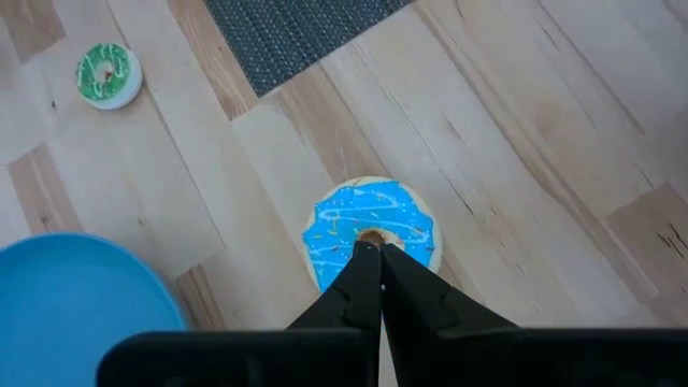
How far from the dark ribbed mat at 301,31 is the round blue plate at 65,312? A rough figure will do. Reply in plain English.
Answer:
Approximately 264 mm.
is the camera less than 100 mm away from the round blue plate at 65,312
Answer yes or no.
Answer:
no
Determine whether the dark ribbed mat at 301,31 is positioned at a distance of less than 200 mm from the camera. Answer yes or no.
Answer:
no
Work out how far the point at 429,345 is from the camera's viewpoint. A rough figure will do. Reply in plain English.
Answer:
Roughly 61 mm from the viewpoint.
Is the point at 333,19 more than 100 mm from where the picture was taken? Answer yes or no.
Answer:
yes
